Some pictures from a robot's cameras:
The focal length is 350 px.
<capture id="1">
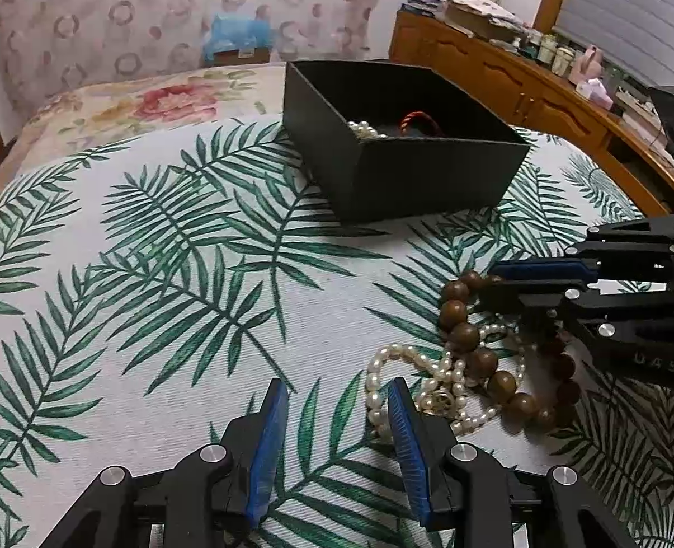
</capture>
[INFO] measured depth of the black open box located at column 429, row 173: 18 cm
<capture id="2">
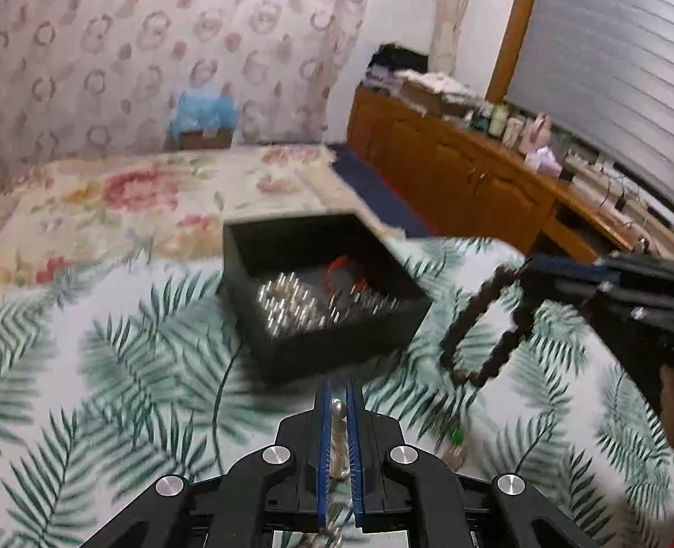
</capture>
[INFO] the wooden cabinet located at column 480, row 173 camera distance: 142 cm
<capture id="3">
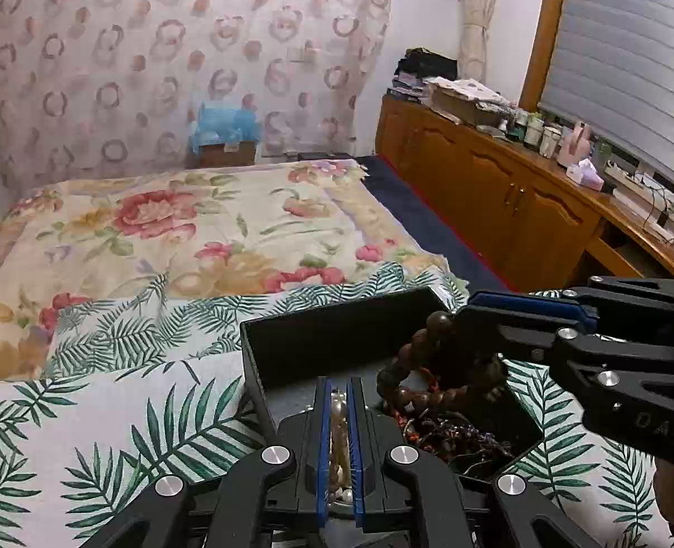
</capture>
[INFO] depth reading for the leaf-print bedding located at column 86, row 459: 14 cm
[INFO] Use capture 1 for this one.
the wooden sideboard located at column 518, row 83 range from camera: 119 cm
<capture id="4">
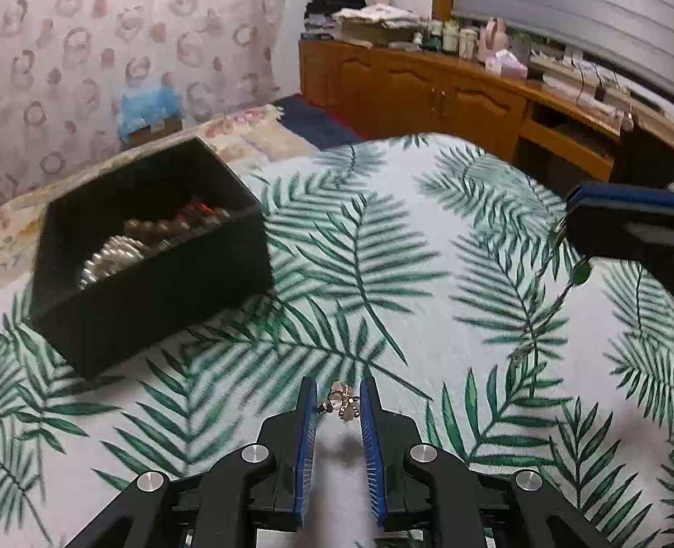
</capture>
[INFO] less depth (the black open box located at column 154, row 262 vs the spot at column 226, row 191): the black open box located at column 154, row 262
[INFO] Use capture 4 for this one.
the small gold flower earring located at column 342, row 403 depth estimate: 15 cm
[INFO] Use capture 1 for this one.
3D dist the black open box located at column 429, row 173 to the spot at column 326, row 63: 13 cm
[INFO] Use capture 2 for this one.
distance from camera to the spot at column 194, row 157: 118 cm
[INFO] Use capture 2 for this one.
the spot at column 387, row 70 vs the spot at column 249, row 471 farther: the spot at column 387, row 70
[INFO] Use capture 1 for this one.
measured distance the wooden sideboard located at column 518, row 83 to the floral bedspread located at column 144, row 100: 147 cm
